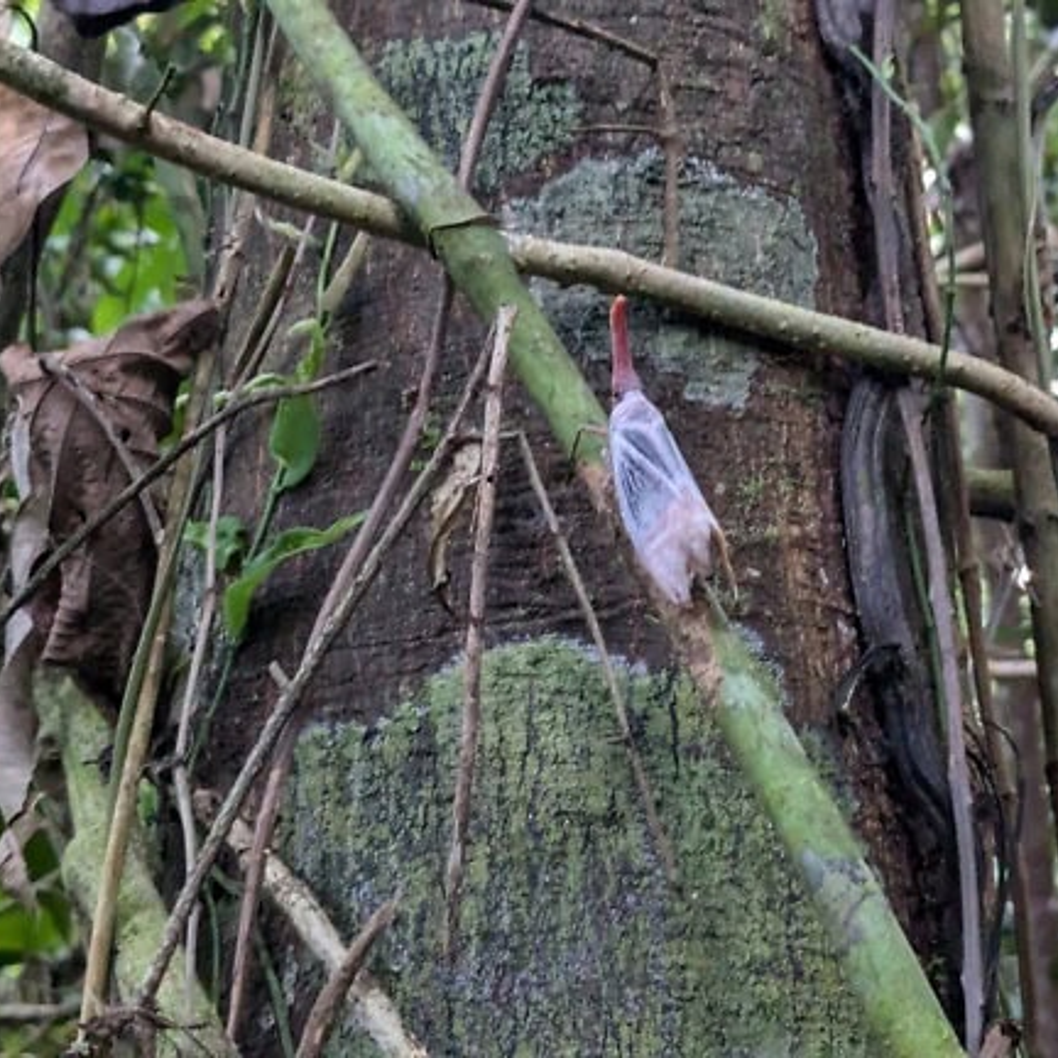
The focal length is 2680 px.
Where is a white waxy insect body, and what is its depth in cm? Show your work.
Position in the image: (655, 483)
Opposite edges: (613, 302), (689, 601)
Size in the image = √((689 − 613)² + (601 − 302)²) = 309 px
Physical size ≈ 5.0 cm
Distance = focal length × physical size / size in the image = 2680 × 5.0 / 309 = 43.4 cm
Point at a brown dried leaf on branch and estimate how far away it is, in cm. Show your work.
Position in the image: (62, 508)
Opposite edges: (3, 880), (126, 326)
Size in the image = √((126 − 3)² + (880 − 326)²) = 567 px
Physical size ≈ 11.6 cm
Distance = focal length × physical size / size in the image = 2680 × 11.6 / 567 = 54.8 cm
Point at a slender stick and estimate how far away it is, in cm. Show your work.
Position in the image: (295, 691)
Opposite edges: (138, 1005), (486, 358)
Size in the image = √((486 − 138)² + (1005 − 358)²) = 735 px
Physical size ≈ 12.4 cm
Distance = focal length × physical size / size in the image = 2680 × 12.4 / 735 = 45.2 cm
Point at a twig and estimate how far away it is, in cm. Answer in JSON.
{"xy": [628, 275], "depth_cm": 49.6}
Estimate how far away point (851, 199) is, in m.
0.55
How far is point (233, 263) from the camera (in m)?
0.56
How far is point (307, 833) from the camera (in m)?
0.49
